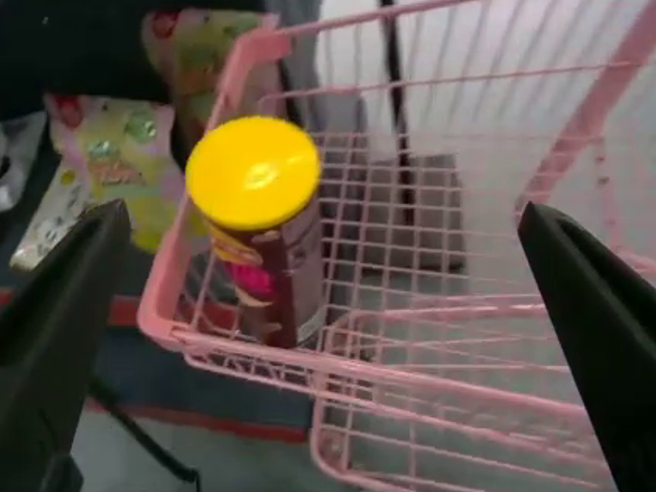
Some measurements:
From the viewpoint of this photo, the yellow lid at [253, 168] is 27.2 cm away.
In camera coordinates, point [83, 153] has a depth of 54.1 cm.
Point [483, 204] appears at a camera distance of 124.0 cm.
Point [116, 371] lies at roughly 101.4 cm from the camera.
The scene depth at point [217, 466] is 100.3 cm.
The distance separating point [483, 204] and the yellow lid at [253, 168] is roughly 105.0 cm.
The Euclidean distance from point [116, 371] to point [365, 478] measures 53.0 cm.
